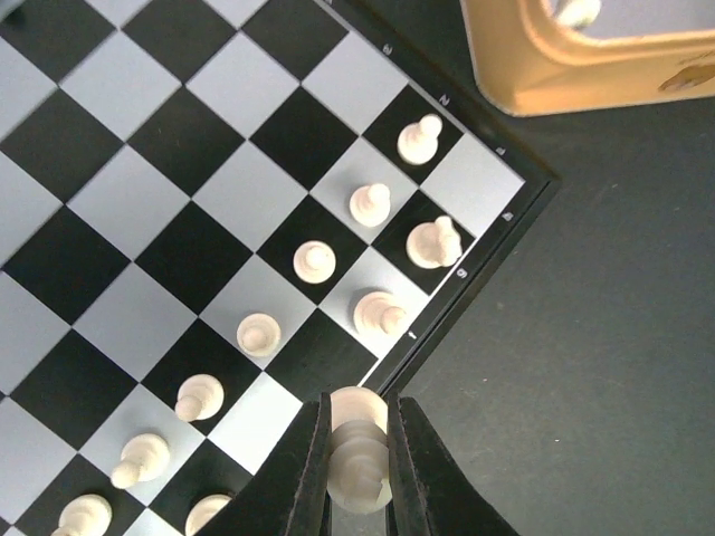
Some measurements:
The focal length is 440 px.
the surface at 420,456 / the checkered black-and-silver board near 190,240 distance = 0.128 m
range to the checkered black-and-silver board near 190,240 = 0.163 m
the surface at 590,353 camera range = 0.200 m
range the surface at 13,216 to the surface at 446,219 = 0.155 m
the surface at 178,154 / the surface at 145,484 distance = 0.121 m
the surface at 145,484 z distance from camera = 0.156 m
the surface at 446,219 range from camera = 0.152 m
